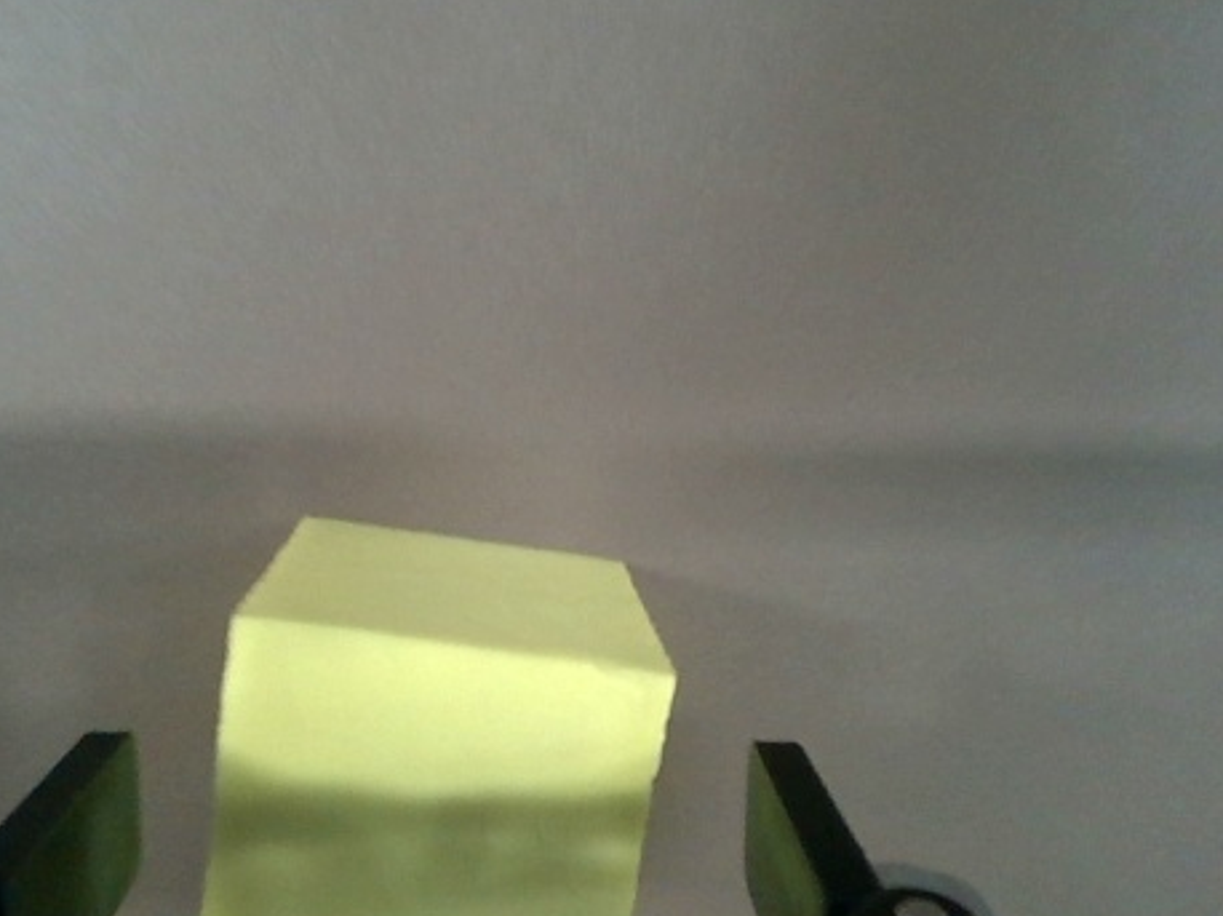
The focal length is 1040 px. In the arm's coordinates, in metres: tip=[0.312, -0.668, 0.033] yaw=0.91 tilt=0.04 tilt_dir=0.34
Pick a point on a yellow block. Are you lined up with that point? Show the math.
Yellow block: pixel (436, 778)
Spot straight below the gripper: (445, 792)
Error right in the picture: about -0.001 m
Error up in the picture: about 0.009 m
Picture right, in the arm's axes = (cos(yaw), sin(yaw)) = (cos(0.91), sin(0.91)) = (0.614, 0.790)
Picture up, in the arm's axes = (-sin(yaw), cos(yaw)) = (-0.790, 0.614)
Move = error right * picture right + error up * picture up = -0.001 * (0.614, 0.790) + 0.009 * (-0.790, 0.614) = (-0.008, 0.005) m
Target = tip + move = (0.312, -0.668) + (-0.008, 0.005) = (0.304, -0.663) m
Length of the move = sqrt((-0.008)^2 + 0.005^2) = 0.009 m
Lined up (within 0.02 m)? 0.009 < 0.02, so yes
